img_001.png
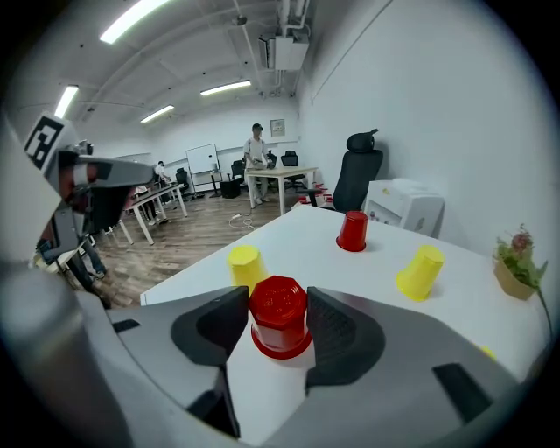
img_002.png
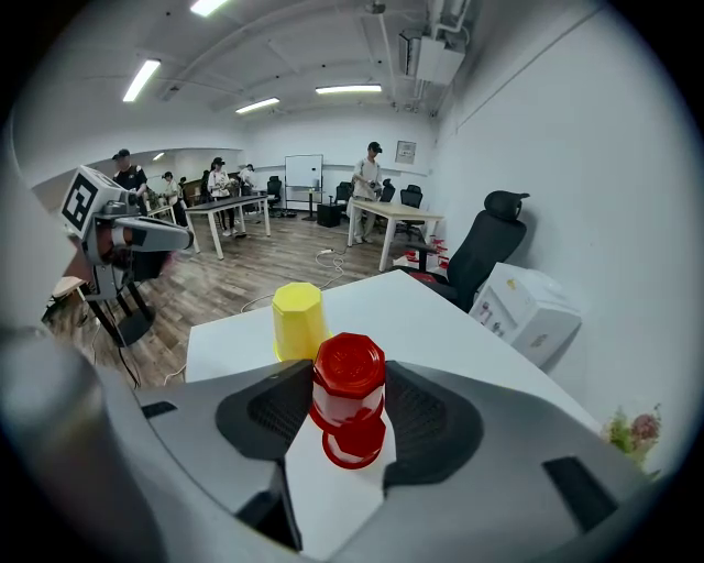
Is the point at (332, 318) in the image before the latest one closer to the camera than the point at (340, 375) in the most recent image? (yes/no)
Yes.

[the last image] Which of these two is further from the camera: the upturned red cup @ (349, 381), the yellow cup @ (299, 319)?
The yellow cup.

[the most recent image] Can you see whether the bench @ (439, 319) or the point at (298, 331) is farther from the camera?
The bench @ (439, 319).

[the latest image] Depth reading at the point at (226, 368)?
22cm.

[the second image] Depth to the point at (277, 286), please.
170cm.

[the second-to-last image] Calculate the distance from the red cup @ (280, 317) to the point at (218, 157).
526cm.

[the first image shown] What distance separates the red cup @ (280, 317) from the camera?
8cm.

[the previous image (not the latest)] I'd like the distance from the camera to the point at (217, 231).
201cm.

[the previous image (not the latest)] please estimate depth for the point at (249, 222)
219cm.

